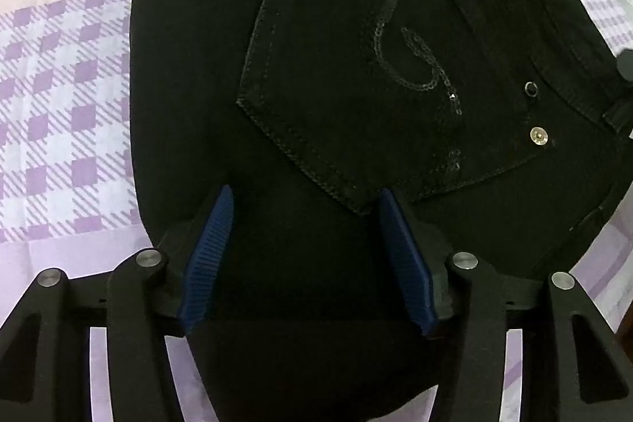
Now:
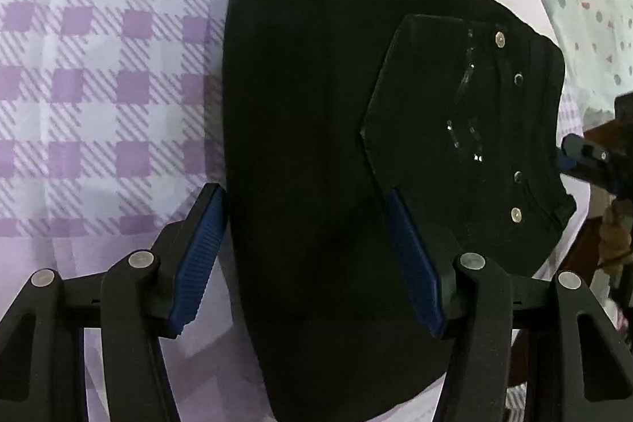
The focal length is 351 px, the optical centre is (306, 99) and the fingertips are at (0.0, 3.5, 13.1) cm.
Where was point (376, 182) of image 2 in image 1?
[274, 145]
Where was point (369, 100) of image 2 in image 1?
[241, 71]
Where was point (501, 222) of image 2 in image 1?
[516, 148]
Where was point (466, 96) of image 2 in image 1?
[395, 22]
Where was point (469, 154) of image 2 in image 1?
[423, 84]
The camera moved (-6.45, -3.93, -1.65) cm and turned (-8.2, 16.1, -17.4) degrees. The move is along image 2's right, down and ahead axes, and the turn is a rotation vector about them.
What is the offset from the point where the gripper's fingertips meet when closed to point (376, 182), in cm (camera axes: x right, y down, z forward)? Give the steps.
In image 1: (274, 145)
Lens distortion: small
With the camera's turn undone = (274, 145) rotated by (8.2, -16.1, 17.4) degrees = (165, 68)
Parallax in x = 165 − 376 = -211 px
Pixels from centre = 165 − 306 = -141 px
Depth = (focal length × move right − pixels from centre × move ahead) / parallax = (351 × (-6.45) − (-141) × (-1.65)) / (-211) = (-2263.95 − 232.65) / (-211) = -2496.6 / (-211) = 11.8 cm
Right of the camera = (x − centre x) × depth / focal length = (376 − 306) × 11.8 / 351 = 2.4 cm
Down from the camera = (y − centre y) × depth / focal length = (182 − 99) × 11.8 / 351 = 2.8 cm
From the fingertips = (right, down, depth) − fingertips = (2.4, 2.8, 11.8) − (0.0, 3.5, 13.1) = (2.4, -0.7, -1.3) cm
Would the fingertips close on that exact spot? maybe
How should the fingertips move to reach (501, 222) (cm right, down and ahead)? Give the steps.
In image 1: (516, 148)
Lens distortion: too large to triangulate
Depth by eye ≈ 16.7 cm
Right of the camera ≈ 11.0 cm
Down from the camera ≈ 6.9 cm
From the fingertips = (right, down, depth) − fingertips = (11.0, 6.9, 16.7) − (0.0, 3.5, 13.1) = (11.0, 3.4, 3.6) cm
Would the fingertips close on that exact spot? no
